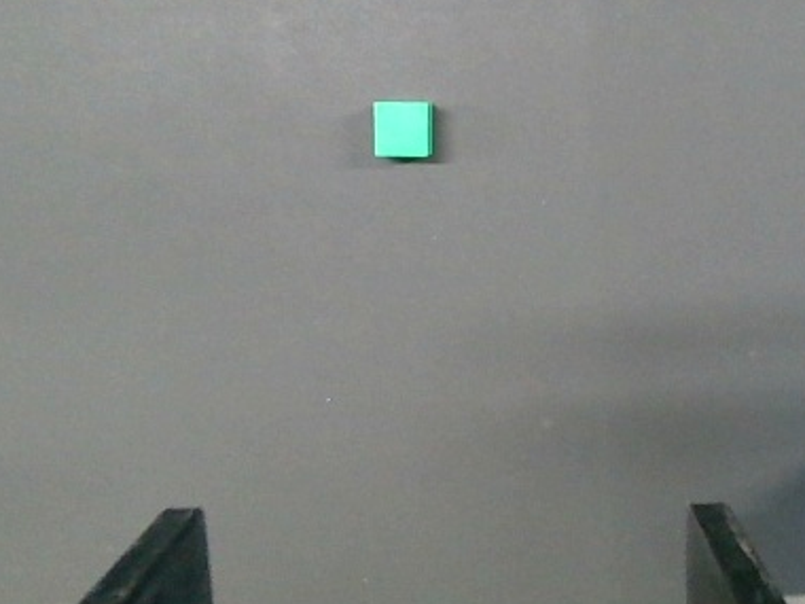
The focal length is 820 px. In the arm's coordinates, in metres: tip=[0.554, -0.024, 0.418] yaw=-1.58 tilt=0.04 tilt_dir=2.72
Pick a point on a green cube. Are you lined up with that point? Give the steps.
Green cube: at (403, 132)
Going straight down, the gripper lands at: (497, 266)
Offset right in the picture ≈ -0.060 m
Offset up in the picture ≈ 0.094 m
Picture right, in the arm's axes = (cos(yaw), sin(yaw)) = (cos(-1.58), sin(-1.58)) = (-0.009, -1.000)
Picture up, in the arm's axes = (-sin(yaw), cos(yaw)) = (1.000, -0.009)
Move = offset right · picture right + offset up · picture up = -0.060 · (-0.009, -1.000) + 0.094 · (1.000, -0.009) = (0.095, 0.059) m
Target = tip + move = (0.554, -0.024) + (0.095, 0.059) = (0.649, 0.035) m
Length of the move = √(0.095² + 0.059²) = 0.112 m
Lined up (within 0.02 m)? 0.112 ≥ 0.02, so no
